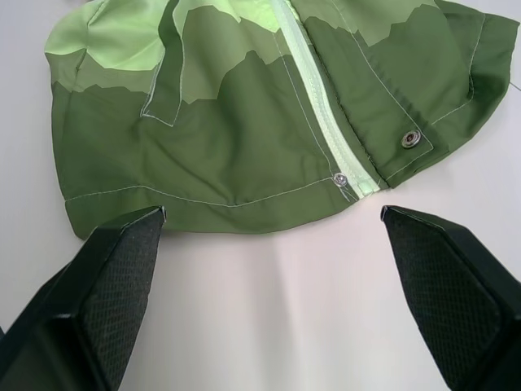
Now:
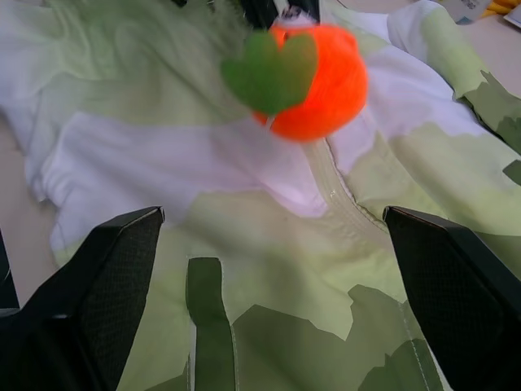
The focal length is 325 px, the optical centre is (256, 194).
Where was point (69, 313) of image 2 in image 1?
on the gripper
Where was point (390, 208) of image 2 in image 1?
on the gripper
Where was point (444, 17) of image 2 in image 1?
out of view
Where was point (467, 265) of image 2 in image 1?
on the gripper
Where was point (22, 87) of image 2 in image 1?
out of view
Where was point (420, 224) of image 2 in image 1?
on the gripper
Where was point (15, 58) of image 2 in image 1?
out of view
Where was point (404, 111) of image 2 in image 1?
out of view
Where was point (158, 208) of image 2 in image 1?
on the gripper
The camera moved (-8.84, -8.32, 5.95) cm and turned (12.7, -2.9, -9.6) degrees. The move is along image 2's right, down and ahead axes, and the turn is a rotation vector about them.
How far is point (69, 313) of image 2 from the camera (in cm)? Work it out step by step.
Match in image 1: it moves with the camera, so can't triangulate
Depth ≈ 5.4 cm
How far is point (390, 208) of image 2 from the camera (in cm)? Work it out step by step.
Match in image 1: it moves with the camera, so can't triangulate
Depth ≈ 9.9 cm
